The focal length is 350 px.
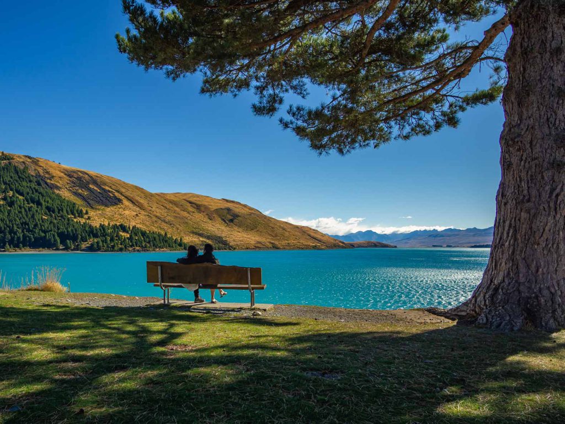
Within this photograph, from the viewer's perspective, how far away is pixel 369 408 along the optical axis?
223 centimetres

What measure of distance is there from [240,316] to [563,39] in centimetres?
706

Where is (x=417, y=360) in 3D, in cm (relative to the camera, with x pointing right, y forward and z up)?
(130, 334, -142)

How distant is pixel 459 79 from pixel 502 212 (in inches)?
151

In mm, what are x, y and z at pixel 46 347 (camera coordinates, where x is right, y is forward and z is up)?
(-2428, 3578, -1391)

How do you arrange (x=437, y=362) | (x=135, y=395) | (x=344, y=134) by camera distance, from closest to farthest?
(x=135, y=395), (x=437, y=362), (x=344, y=134)

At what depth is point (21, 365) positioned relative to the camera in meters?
2.96

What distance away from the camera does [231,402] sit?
2.26 metres

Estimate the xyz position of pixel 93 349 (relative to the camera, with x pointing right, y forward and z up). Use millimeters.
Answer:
(-1931, 3561, -1401)

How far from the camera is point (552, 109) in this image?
531 cm

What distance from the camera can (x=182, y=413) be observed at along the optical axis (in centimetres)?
210

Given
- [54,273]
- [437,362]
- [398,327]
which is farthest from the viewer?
[54,273]

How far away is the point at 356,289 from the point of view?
22016mm

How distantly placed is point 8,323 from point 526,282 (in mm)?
7471

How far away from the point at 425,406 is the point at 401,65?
7418 millimetres

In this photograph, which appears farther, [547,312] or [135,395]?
[547,312]

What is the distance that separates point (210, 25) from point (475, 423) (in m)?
7.02

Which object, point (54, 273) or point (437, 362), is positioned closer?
point (437, 362)

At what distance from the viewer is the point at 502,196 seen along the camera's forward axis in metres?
5.70

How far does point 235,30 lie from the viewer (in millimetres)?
6438

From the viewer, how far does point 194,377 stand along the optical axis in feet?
8.84

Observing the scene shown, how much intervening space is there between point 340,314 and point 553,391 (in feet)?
16.6
